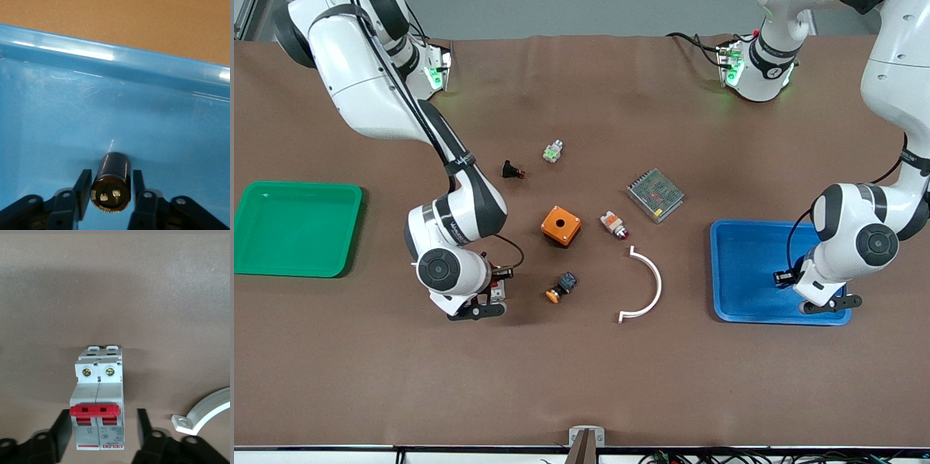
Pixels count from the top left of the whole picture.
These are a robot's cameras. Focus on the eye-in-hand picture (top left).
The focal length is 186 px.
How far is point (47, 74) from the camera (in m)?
0.164
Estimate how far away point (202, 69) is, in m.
0.129
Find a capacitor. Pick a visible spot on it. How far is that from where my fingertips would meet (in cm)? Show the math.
Where the fingertips would meet: pixel (111, 187), depth ≈ 16.4 cm
Capacitor: pixel (111, 184), depth ≈ 13.3 cm
Forward = object depth − fingertip depth = 13.3 − 16.4 = -3.1 cm
Right of the fingertips ≈ 0.2 cm
Down from the fingertips ≈ -1.4 cm
Straight-line distance = √(forward² + right² + down²) = √((-3.1)² + 0.2² + (-1.4)²) = 3.4 cm
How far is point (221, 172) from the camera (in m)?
0.176
